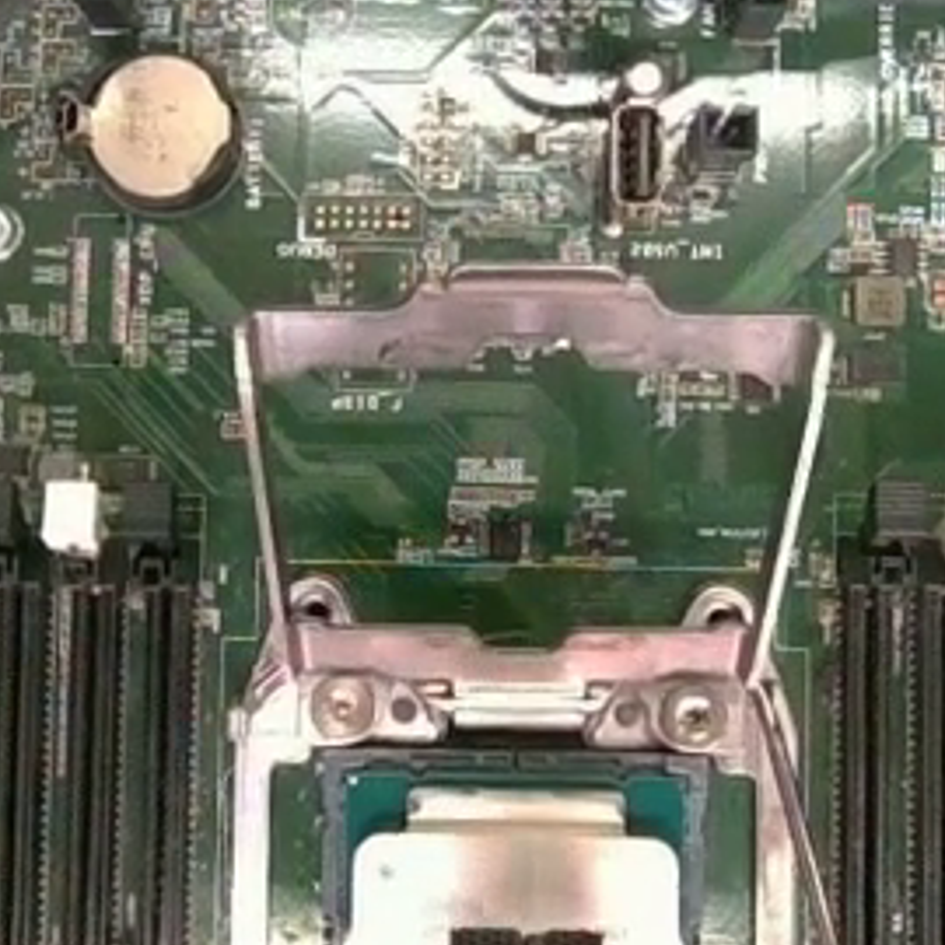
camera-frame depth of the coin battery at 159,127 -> Around 19.0 cm.
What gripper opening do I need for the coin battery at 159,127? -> Around 2.4 cm.
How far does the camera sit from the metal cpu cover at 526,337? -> Around 19.1 cm.
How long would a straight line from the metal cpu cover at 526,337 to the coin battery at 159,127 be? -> Around 5.8 cm.
